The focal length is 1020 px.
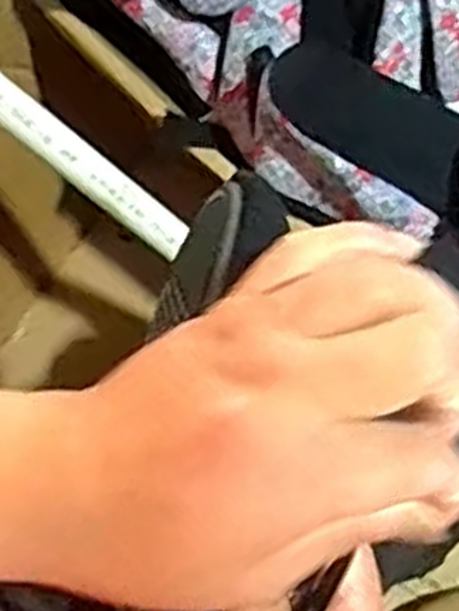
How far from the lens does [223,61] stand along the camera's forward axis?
2.124ft

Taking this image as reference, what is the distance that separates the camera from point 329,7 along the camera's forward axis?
2.137ft

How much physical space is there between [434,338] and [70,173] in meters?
0.38

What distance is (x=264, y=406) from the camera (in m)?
0.27

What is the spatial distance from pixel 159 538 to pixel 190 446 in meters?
0.03

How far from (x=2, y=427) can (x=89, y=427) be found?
1.12 inches

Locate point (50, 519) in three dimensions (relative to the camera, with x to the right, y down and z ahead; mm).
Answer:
(-49, 59, 291)

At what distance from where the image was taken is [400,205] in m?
0.58

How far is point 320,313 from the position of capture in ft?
0.94

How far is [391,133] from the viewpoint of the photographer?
0.59m

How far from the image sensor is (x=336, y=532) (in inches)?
11.47

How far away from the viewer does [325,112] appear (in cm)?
57.6

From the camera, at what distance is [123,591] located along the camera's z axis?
11.62 inches

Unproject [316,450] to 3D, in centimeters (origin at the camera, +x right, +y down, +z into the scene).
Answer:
(2.3, 3.8, 27.1)

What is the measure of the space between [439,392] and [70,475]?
0.10 m

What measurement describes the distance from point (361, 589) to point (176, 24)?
1.349 ft

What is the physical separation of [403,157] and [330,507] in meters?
0.35

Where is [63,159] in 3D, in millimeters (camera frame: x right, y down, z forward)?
(-97, -87, 612)
